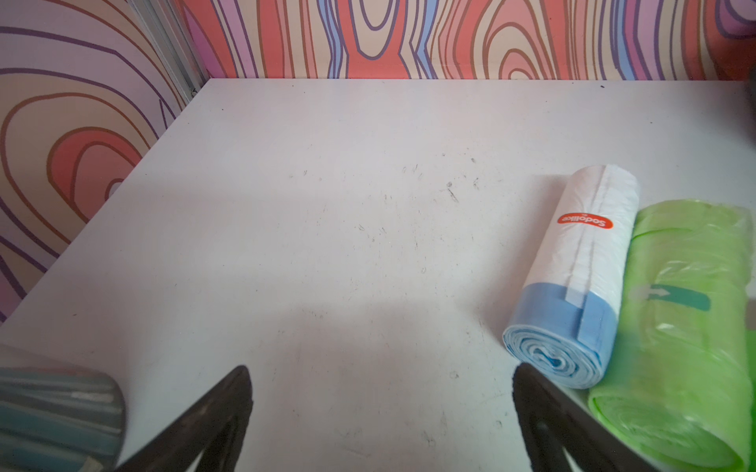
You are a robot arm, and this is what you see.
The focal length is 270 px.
Q: Suppose the gripper grabbed at its current spot and missed the white-and-blue roll at (580,278); from the camera's view, was the white-and-blue roll at (580,278) to the right or left of the miss?
A: left B: right
A: B: right
Q: If I tell the robot to shift its gripper leftward in the camera frame, will that help it reach the white-and-blue roll at (580,278)?
A: yes B: no
A: B: no
